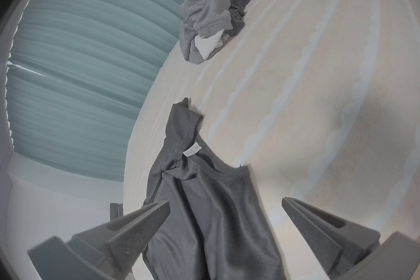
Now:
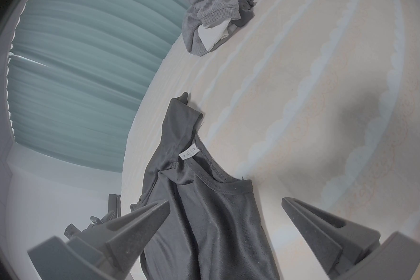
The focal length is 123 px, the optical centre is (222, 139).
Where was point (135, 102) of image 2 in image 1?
[134, 111]
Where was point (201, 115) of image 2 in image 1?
[202, 116]
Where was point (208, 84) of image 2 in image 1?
[206, 89]
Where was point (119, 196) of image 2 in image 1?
[120, 205]
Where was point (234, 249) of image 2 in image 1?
[237, 231]
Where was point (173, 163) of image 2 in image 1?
[177, 162]
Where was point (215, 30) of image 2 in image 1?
[210, 40]
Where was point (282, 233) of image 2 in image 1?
[279, 210]
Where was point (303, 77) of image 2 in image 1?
[286, 77]
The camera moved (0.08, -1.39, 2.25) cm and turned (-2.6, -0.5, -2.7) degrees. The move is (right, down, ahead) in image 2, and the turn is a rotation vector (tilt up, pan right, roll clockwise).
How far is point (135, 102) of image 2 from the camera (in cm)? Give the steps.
Match in image 1: (134, 111)
Lens distortion: too large to triangulate
Depth by eye ≈ 133.3 cm
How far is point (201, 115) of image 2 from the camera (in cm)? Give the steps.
Match in image 1: (202, 116)
Lens distortion: small
Without the rotation = (202, 116) rotated by (2.6, 0.5, 2.7) degrees = (204, 109)
Shift in y = 109 − 115 = -6 px, too small to triangulate
Depth by eye ≈ 20.1 cm
